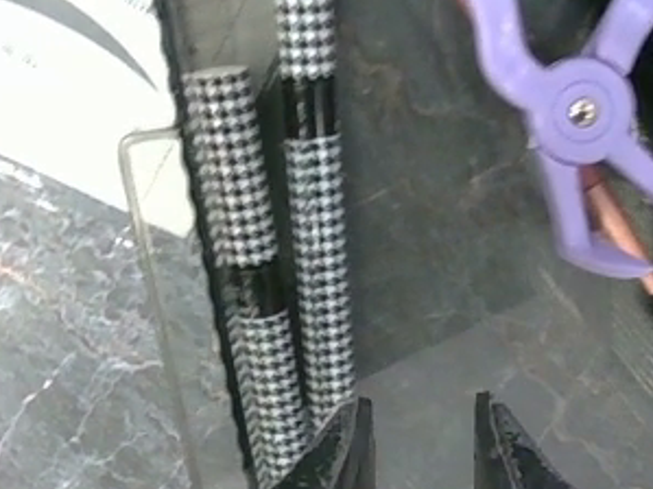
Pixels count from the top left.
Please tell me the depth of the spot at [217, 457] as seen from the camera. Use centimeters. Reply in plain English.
Measured from the camera, the spot at [217, 457] is 20.2 cm away.
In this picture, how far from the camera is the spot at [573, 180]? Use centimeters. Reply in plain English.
The distance from the camera to the spot at [573, 180] is 16.7 cm.
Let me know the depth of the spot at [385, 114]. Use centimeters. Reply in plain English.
Relative to the camera, the spot at [385, 114] sits at a depth of 18.5 cm.
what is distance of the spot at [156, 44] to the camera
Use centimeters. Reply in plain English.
The image puts the spot at [156, 44] at a depth of 17.5 cm.
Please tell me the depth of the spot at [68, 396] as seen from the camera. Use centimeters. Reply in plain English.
The distance from the camera to the spot at [68, 396] is 19.4 cm.
